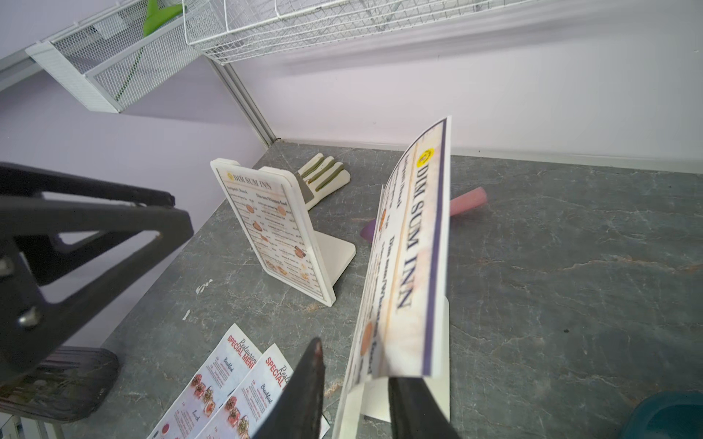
<question>please estimate depth for the spot at pixel x=249, y=313
Measure in cm. Use a full sentence.</question>
<answer>The camera is separated from the spot at pixel x=249, y=313 by 43 cm.</answer>
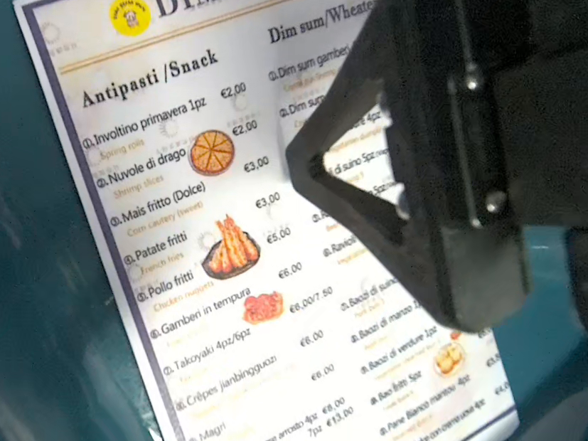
<question>please estimate depth for the spot at pixel x=355, y=274
Measure in cm. Use a full sentence.</question>
<answer>The camera is separated from the spot at pixel x=355, y=274 by 19 cm.</answer>
